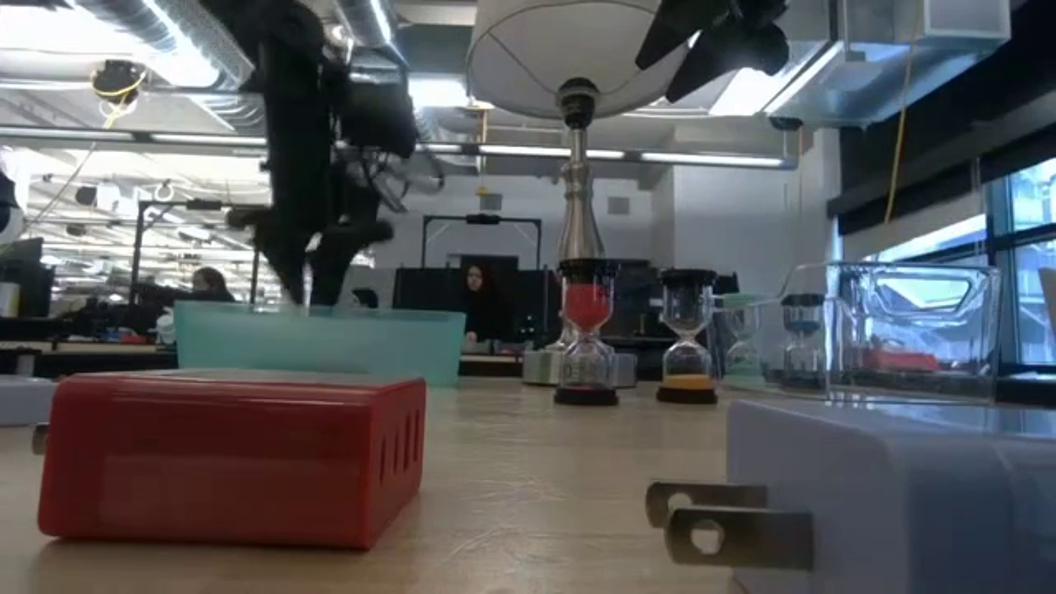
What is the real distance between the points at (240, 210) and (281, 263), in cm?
6.4
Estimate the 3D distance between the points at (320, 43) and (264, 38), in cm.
4.5
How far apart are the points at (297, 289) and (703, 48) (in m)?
0.449
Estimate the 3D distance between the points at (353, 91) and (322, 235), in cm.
14.1
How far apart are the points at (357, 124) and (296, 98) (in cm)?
5.4
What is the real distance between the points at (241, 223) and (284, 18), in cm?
19.3
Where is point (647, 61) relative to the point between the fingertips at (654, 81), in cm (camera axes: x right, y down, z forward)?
-1.3, -0.1, -3.5
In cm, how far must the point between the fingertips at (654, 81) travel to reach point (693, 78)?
4.2
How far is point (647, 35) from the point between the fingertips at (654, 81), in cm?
4.5
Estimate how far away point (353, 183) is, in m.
0.539
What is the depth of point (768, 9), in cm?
41.8
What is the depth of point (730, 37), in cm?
45.6
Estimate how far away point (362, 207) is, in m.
0.551
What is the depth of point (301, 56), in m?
0.478
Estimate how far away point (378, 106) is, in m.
0.503
